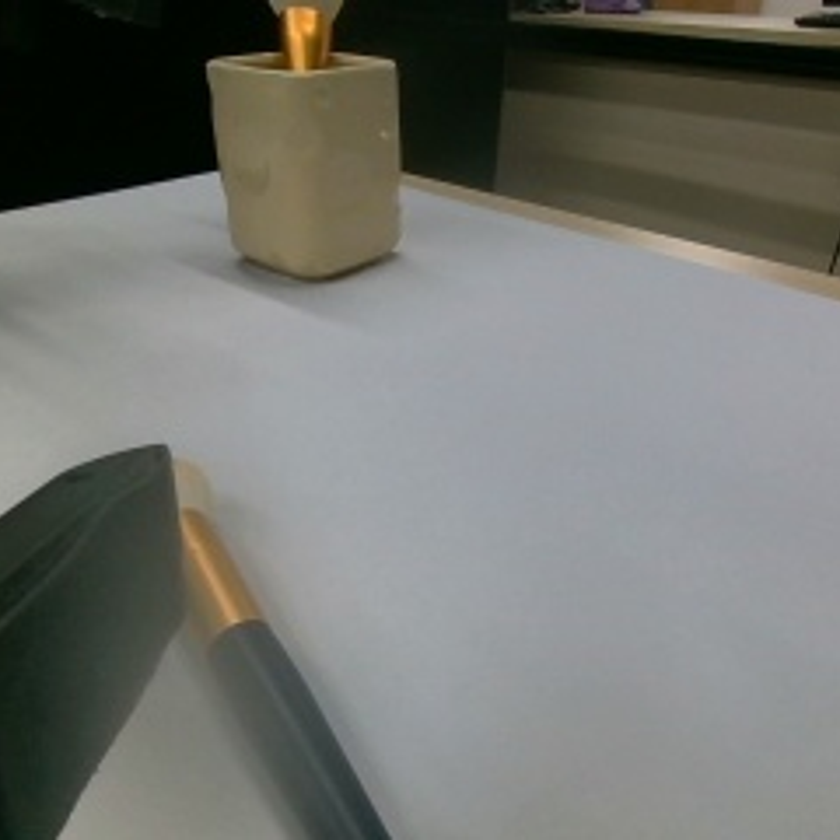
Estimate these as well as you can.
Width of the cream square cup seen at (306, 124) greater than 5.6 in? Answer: No.
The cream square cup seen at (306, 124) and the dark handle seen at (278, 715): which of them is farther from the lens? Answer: Given the cream square cup seen at (306, 124) and the dark handle seen at (278, 715), the farther one from the lens is the cream square cup.
